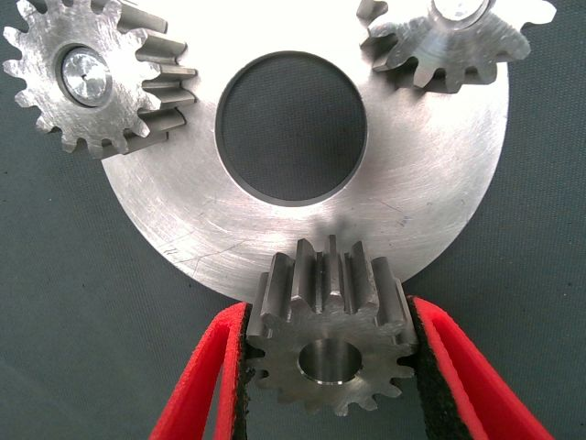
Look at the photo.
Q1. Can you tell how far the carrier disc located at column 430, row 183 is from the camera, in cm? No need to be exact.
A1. about 12 centimetres

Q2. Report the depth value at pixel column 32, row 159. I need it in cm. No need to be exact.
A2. about 13 centimetres

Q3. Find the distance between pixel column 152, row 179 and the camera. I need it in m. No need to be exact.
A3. about 0.12 metres

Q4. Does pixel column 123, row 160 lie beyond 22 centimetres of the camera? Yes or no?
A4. no

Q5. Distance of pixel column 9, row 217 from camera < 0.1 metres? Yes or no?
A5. no

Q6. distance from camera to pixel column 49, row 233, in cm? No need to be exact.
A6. about 14 centimetres

